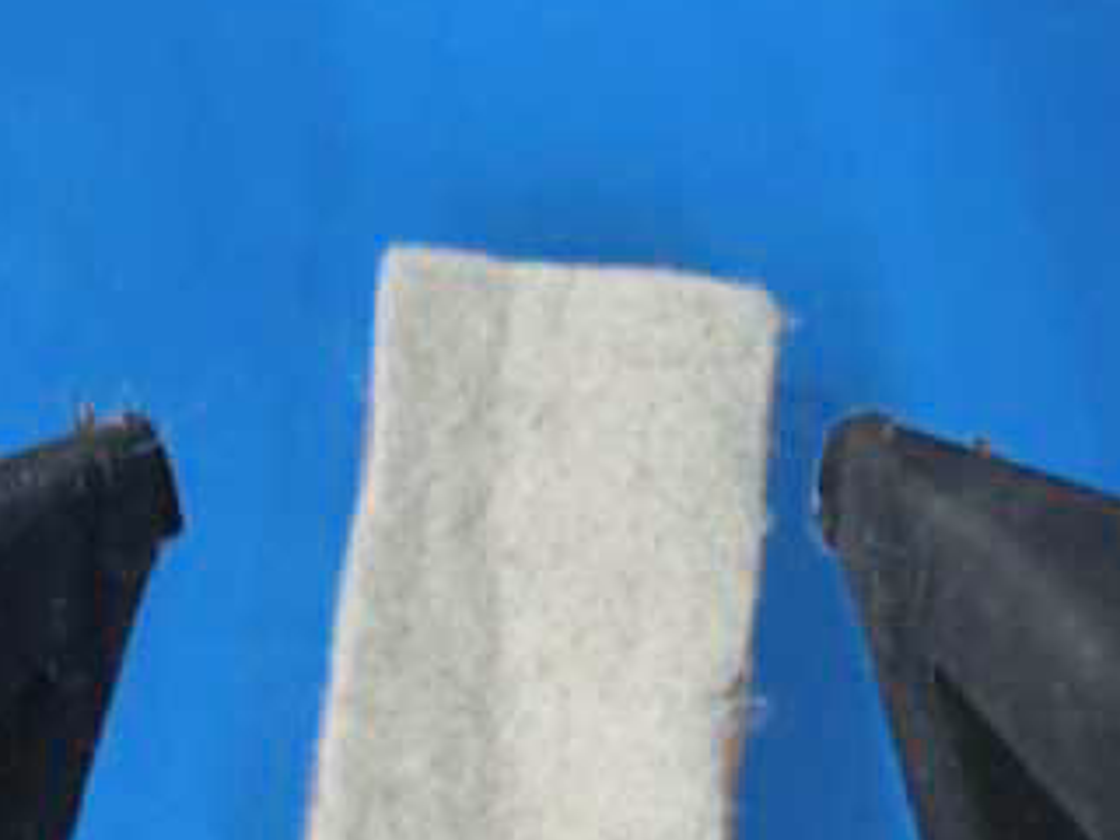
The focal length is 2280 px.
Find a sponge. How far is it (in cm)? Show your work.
Location: (544, 663)
Edges: (331, 655), (739, 692)
Size in pixels = sqrt((739 - 331)**2 + (692 - 655)**2) = 410 px
Actual size ~ 5.3 cm
Depth = focal length * actual size / size in pixels = 2280 * 5.3 / 410 = 29.5 cm
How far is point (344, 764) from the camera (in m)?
0.29
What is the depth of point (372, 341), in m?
0.34
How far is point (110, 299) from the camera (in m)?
0.34
